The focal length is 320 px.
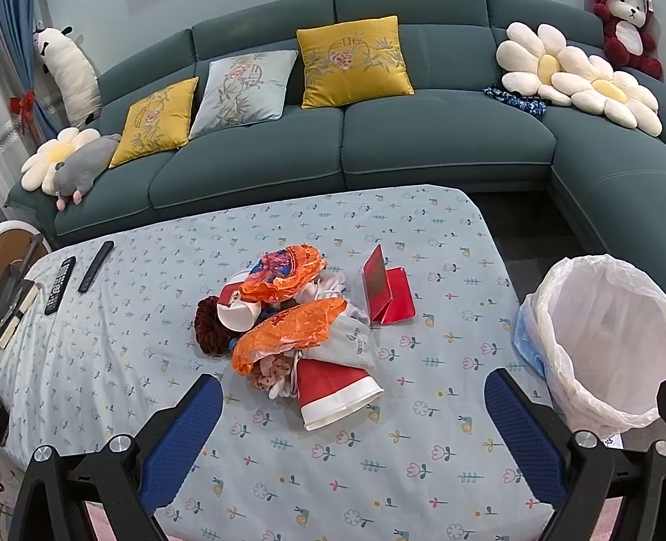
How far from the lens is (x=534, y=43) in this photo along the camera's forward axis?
949 millimetres

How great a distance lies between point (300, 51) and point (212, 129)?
49.8 centimetres

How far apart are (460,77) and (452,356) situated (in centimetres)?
127.2

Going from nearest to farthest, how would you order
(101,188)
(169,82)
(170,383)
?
(170,383) < (101,188) < (169,82)

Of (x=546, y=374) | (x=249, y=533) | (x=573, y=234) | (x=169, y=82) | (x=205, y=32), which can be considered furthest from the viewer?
(x=169, y=82)

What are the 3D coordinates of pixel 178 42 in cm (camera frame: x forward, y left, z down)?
(119.3, 79.3, -114.4)

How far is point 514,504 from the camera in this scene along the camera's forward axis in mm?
210

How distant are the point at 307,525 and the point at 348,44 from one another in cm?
138.3

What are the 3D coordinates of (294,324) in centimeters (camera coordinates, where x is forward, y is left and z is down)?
(31.3, 3.8, 5.3)

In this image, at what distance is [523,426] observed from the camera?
0.08 metres

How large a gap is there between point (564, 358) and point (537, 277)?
2.511ft

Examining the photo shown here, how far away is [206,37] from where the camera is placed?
1190 mm

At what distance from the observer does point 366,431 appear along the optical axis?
299mm

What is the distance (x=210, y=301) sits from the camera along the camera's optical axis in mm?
431

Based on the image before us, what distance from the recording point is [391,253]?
1.539 ft

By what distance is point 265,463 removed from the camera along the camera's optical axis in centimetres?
28.9

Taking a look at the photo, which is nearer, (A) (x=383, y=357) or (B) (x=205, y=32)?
(A) (x=383, y=357)

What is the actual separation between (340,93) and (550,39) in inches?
40.53

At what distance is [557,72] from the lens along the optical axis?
3.121 feet

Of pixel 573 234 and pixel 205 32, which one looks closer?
pixel 573 234

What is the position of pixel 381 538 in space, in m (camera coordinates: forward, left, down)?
(0.218, -0.040, 0.243)

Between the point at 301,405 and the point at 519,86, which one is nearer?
the point at 301,405

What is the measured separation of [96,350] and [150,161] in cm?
96.7
